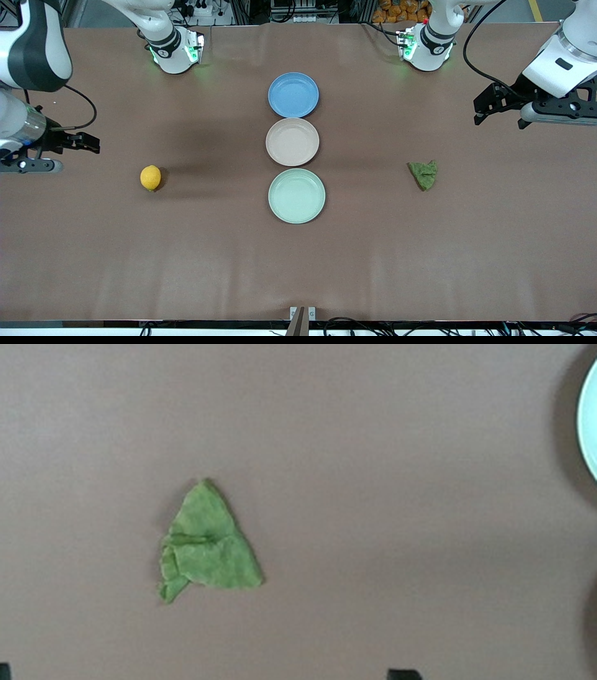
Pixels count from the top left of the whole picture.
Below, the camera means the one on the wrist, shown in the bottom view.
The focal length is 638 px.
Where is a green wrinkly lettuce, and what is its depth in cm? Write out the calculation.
Pixel: (205, 542)
Endpoints: (194, 485), (211, 587)
Span in the image = √((211 − 194)² + (587 − 485)²) = 103 px
True span ≈ 10.0 cm
Distance = focal length × true span / span in the image = 638 × 10.0 / 103 = 61.9 cm
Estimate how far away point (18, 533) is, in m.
0.618
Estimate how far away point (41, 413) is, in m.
0.613
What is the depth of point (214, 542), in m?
0.610
